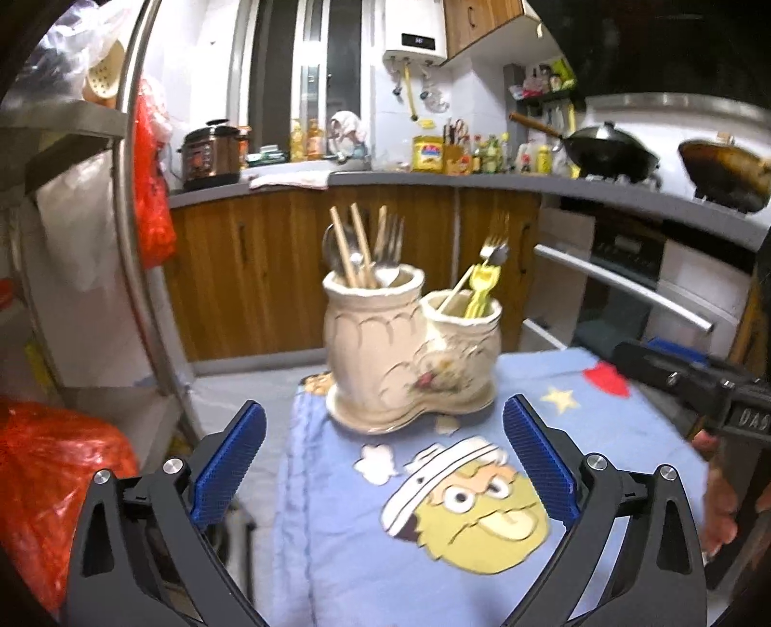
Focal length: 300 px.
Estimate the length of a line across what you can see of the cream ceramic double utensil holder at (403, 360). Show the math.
Physical size ≈ 14.5 cm
Edges: (411, 267), (415, 418)
Size in the image = √((415 - 411)² + (418 - 267)²) = 151 px
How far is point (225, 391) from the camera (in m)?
1.085
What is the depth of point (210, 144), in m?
0.849
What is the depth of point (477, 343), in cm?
25.9
